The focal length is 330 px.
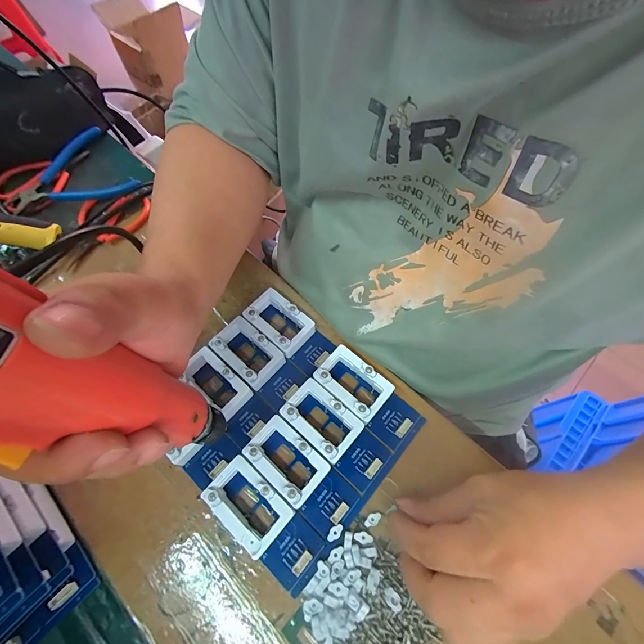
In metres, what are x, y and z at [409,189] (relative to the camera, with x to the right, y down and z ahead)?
(0.064, -0.098, 0.246)

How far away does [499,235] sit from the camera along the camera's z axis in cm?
20.0

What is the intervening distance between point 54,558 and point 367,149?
351 millimetres

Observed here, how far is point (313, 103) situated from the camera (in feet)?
0.790

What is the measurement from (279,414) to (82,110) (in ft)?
1.633

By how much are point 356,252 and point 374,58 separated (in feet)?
0.439

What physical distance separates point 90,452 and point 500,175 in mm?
237

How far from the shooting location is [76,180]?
409 mm

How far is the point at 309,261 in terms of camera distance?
13.29 inches

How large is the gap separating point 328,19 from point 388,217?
5.10 inches

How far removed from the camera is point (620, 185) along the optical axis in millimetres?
153

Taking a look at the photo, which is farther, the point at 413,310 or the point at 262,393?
the point at 262,393

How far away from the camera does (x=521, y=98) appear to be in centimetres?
16.6

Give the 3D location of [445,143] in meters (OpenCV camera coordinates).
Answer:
(0.075, -0.109, 0.203)

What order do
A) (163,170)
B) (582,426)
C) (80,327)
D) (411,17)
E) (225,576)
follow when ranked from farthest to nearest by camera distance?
(582,426), (163,170), (225,576), (411,17), (80,327)

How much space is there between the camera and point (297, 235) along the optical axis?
1.255ft

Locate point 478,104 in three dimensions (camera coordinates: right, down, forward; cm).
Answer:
(8.3, -11.5, 17.6)

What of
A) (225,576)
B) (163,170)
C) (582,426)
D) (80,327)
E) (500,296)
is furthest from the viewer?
(582,426)

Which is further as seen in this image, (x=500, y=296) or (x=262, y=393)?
(x=262, y=393)

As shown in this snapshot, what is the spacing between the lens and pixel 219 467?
26.2cm

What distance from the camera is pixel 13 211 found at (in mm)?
386

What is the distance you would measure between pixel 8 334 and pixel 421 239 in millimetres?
237

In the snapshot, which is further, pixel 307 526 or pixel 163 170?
pixel 163 170
